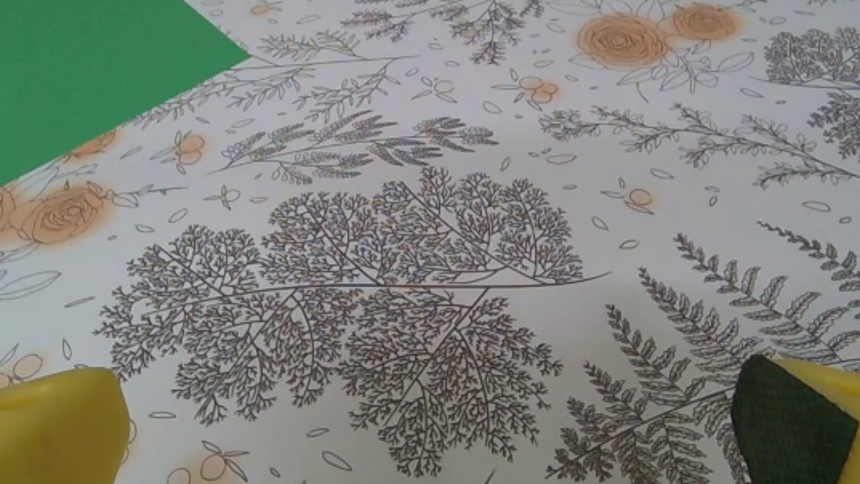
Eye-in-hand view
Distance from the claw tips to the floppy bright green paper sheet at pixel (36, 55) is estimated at 30.0 cm.
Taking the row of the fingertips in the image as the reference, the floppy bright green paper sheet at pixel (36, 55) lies above it.
